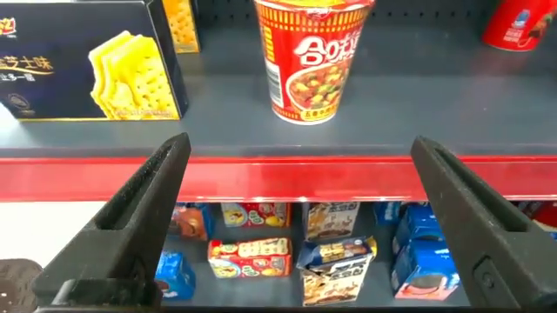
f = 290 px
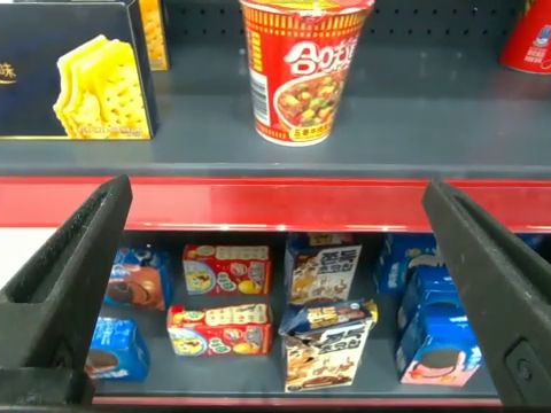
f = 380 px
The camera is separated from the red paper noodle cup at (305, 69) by 0.265 metres.
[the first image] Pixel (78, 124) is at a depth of 0.271 metres.
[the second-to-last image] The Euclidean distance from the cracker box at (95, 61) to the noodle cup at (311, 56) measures 0.177 metres.
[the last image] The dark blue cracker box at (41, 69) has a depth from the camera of 0.267 metres.
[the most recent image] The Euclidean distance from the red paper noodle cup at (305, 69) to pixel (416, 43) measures 0.319 metres.
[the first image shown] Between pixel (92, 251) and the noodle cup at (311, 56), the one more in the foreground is pixel (92, 251).
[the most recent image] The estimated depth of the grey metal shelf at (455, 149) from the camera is 0.315 metres.
